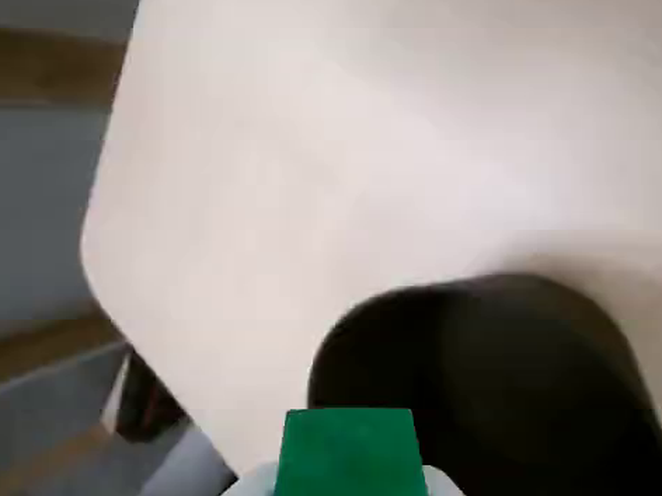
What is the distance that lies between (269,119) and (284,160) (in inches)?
1.03

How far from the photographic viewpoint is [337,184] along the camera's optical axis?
0.29m

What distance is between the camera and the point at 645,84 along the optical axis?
22.1cm

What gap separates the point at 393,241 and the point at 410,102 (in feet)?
0.24

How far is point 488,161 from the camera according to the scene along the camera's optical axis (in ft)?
0.83

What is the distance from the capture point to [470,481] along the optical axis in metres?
0.25

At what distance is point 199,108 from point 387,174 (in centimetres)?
14.3

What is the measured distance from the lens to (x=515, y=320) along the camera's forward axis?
25.4cm

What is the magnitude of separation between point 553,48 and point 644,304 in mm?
120

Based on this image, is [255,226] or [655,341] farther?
[255,226]

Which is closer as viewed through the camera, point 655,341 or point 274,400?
point 655,341

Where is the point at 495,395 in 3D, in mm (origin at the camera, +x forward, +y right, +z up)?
(263, 88, -80)

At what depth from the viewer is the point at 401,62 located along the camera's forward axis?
267 millimetres

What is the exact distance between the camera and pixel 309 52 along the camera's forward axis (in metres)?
0.29

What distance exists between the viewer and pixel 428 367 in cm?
27.7

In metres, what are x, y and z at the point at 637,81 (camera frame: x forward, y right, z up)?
(0.223, 0.125, 0.067)

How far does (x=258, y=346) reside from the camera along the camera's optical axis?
33.8 cm

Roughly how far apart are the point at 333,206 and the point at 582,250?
0.13m

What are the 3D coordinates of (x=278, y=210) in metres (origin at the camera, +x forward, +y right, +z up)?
(0.314, -0.034, 0.024)

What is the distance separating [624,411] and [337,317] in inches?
6.03
